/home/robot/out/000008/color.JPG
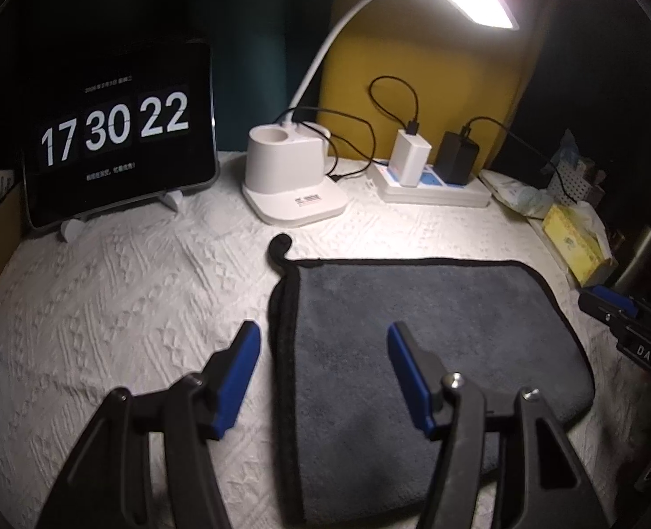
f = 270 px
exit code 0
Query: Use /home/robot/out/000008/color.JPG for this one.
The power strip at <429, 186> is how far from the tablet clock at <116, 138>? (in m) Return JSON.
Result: {"estimate_m": 0.384}
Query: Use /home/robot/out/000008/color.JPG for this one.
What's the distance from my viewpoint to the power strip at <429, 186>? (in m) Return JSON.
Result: {"estimate_m": 0.327}
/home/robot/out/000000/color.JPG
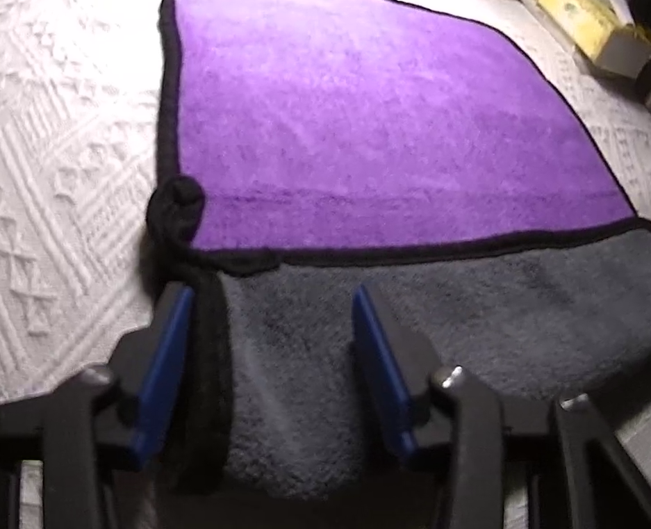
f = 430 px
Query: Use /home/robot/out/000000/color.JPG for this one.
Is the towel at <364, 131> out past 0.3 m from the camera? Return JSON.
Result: {"estimate": false}
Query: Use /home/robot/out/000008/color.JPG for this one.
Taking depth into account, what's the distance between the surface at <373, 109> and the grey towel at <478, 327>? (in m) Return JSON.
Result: {"estimate_m": 0.292}
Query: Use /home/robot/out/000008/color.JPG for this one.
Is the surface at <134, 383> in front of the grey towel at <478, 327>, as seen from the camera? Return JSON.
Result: {"estimate": true}
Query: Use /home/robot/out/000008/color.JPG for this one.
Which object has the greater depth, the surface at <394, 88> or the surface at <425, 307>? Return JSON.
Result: {"estimate": "surface at <394, 88>"}
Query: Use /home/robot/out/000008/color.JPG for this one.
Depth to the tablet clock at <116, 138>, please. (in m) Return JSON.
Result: {"estimate_m": 0.202}
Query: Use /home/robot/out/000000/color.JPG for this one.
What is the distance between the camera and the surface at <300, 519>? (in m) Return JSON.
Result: {"estimate_m": 0.115}
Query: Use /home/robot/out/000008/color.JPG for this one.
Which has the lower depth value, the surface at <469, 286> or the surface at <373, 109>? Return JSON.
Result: {"estimate": "surface at <469, 286>"}
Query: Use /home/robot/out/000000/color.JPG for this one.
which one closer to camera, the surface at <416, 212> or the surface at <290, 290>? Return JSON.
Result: {"estimate": "surface at <290, 290>"}
